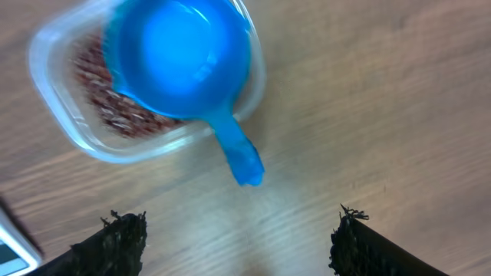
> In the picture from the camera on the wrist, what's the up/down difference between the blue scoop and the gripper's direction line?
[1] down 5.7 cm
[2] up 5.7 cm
2
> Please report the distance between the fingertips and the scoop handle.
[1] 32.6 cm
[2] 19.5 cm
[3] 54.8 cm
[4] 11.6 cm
4
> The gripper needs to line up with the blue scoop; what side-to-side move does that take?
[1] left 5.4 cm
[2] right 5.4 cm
1
